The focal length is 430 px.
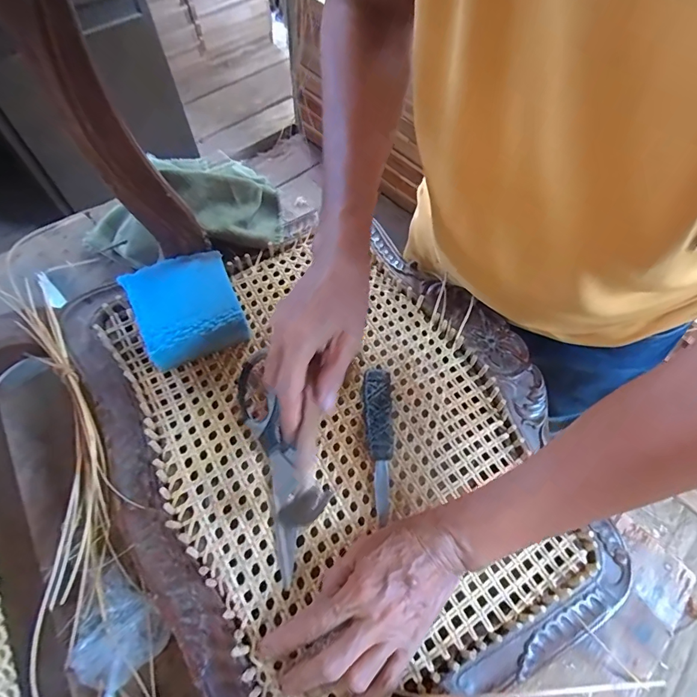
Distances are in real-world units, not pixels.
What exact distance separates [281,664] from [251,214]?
45.9 centimetres

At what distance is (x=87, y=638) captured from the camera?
351 mm

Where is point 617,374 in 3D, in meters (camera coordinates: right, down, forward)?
(0.334, 0.033, 0.508)

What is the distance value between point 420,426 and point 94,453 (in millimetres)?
295

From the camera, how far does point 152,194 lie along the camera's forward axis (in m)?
0.391

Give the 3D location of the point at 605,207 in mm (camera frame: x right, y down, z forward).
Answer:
(158, -87, 250)

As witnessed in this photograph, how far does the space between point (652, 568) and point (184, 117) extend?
1880mm

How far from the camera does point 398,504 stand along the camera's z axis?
38.9 centimetres

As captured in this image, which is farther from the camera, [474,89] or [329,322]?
[329,322]

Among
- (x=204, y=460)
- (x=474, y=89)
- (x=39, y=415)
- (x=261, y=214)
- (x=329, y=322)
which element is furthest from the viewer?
(x=261, y=214)

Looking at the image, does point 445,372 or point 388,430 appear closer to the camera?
point 388,430

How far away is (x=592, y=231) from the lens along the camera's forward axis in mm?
270

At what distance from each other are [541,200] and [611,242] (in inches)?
2.16

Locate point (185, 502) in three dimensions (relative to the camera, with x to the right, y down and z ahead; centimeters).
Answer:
(-13.7, 13.1, 37.4)

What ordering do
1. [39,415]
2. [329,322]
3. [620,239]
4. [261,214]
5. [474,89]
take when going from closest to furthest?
1. [474,89]
2. [620,239]
3. [329,322]
4. [39,415]
5. [261,214]

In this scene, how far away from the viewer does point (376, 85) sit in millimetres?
356

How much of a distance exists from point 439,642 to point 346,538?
0.353 feet

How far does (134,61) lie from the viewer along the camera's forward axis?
49.04 inches

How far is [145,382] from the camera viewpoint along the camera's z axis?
42.1 centimetres

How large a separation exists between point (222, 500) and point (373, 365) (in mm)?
194

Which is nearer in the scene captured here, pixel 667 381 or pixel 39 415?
pixel 667 381

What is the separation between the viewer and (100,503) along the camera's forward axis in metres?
0.373

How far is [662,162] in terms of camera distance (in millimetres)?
212
